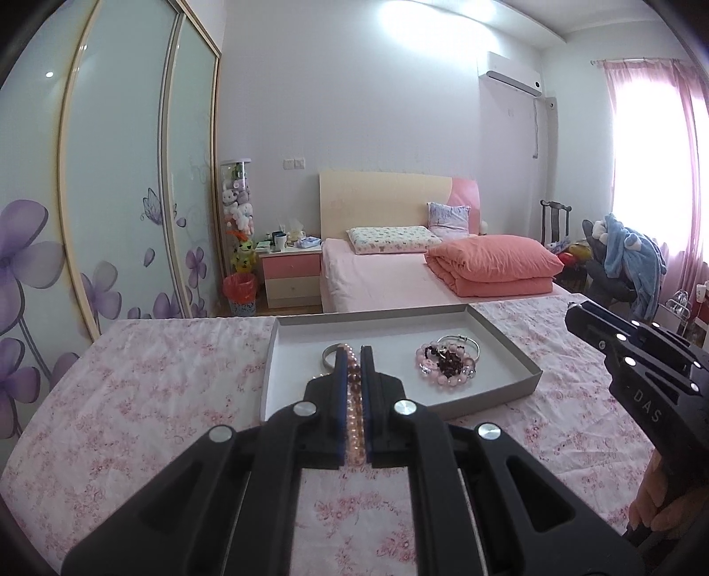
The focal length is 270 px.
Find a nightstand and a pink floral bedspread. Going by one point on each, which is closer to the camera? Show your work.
Nightstand: at (291, 273), depth ≈ 199.4 cm
Pink floral bedspread: at (153, 384), depth ≈ 28.2 cm
Depths: 28.2 < 199.4
Closer: pink floral bedspread
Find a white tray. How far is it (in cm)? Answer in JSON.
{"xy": [505, 376], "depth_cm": 31.3}
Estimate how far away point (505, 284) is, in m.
1.238
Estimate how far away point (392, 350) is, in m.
0.381
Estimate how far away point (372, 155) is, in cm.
210.5
